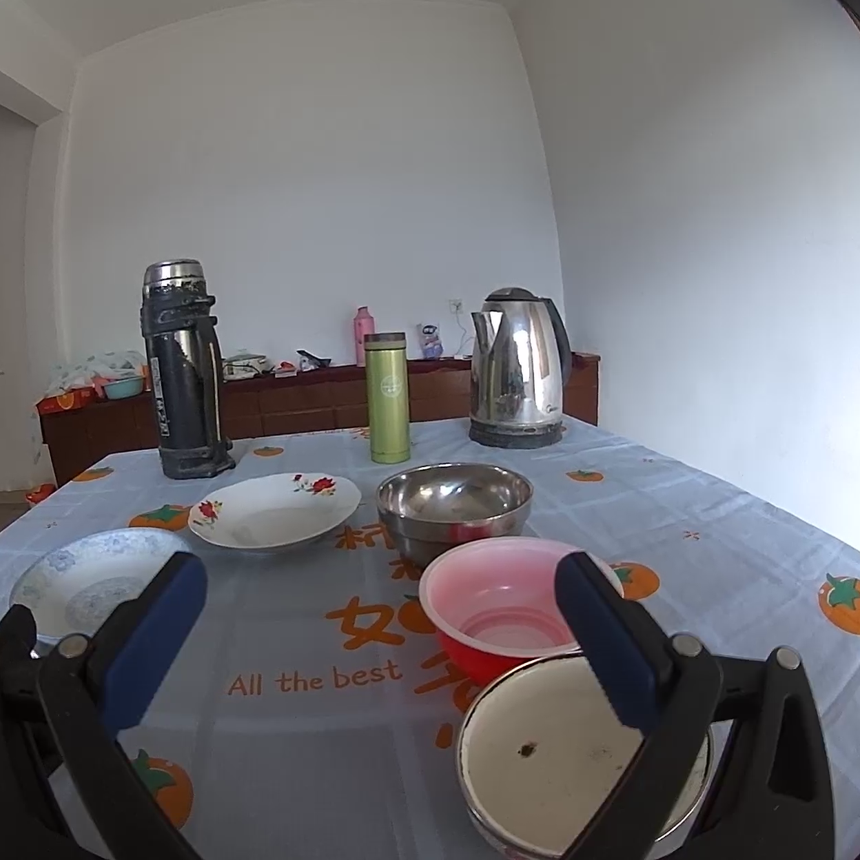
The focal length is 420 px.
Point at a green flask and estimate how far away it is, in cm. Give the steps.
Position in the image: (386, 397)
Edges: (367, 399), (408, 397)
Span in the image = √((408 − 367)² + (399 − 397)²) = 41 px
True span ≈ 5.8 cm
Distance from the camera = focal length × true span / span in the image = 420 × 5.8 / 41 = 59.4 cm
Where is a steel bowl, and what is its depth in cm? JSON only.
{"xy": [451, 506], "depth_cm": 36.1}
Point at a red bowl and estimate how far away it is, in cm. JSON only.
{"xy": [501, 614], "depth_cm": 25.4}
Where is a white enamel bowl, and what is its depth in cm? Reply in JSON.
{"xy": [577, 749], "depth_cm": 13.9}
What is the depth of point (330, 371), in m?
2.407
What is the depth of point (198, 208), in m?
2.320
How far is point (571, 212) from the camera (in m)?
2.270
